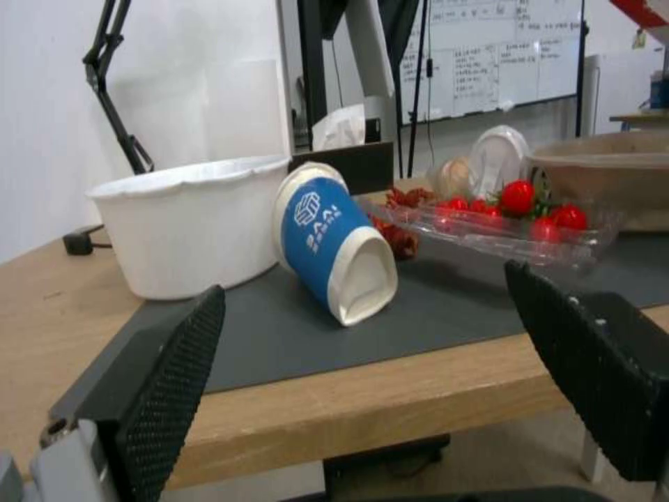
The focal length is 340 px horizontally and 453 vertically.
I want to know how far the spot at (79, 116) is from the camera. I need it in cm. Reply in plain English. 72.1 centimeters.
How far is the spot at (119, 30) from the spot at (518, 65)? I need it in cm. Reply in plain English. It's about 277.3 centimeters.
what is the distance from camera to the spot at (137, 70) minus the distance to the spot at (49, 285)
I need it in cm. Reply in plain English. I'd say 27.5 centimeters.
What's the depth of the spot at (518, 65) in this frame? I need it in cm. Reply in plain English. The spot at (518, 65) sits about 255.1 centimeters away.
